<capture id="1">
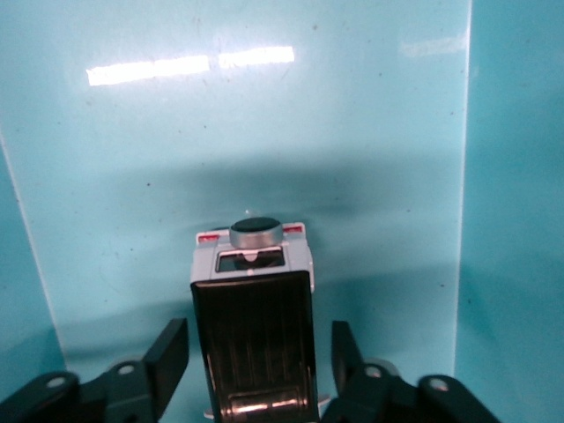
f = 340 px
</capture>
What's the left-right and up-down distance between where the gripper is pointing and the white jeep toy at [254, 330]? 0.001 m to the left / 0.019 m up
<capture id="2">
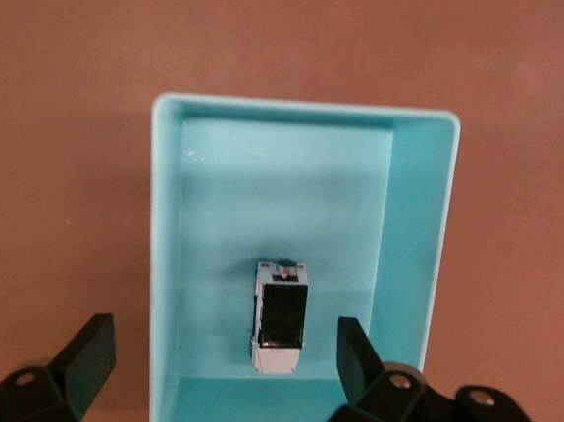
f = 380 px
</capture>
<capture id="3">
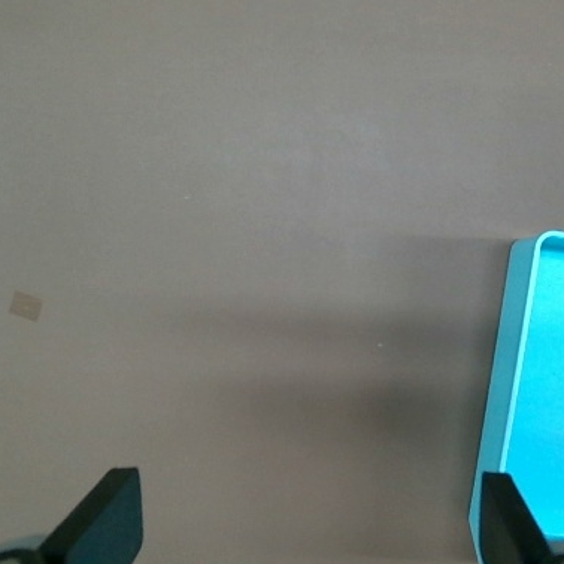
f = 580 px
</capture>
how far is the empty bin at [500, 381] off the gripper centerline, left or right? 0.150 m to the right
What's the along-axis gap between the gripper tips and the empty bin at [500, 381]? 0.363 m
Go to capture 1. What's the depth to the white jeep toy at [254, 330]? 0.129 m
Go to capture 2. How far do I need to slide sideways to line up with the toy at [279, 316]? 0.038 m to the right
